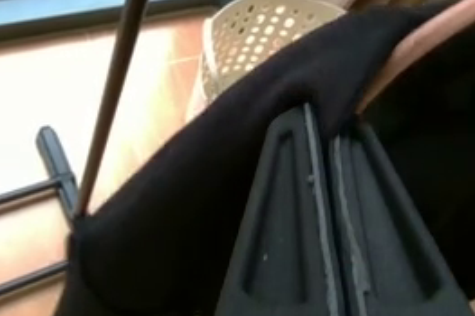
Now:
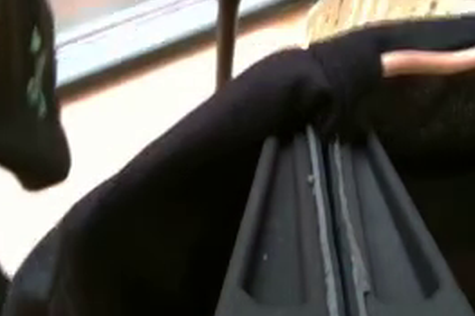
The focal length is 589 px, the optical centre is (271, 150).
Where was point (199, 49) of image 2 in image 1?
[92, 35]
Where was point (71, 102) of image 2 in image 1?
out of view
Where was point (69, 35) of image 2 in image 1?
out of view
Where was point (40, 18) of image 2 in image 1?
out of view
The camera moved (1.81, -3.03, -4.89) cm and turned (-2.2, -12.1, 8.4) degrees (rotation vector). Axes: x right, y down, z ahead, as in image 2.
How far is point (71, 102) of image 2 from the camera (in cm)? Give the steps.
In image 1: out of view, so can't triangulate
Depth ≈ 139.1 cm
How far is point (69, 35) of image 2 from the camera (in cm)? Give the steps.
In image 1: out of view, so can't triangulate
Depth ≈ 140.6 cm
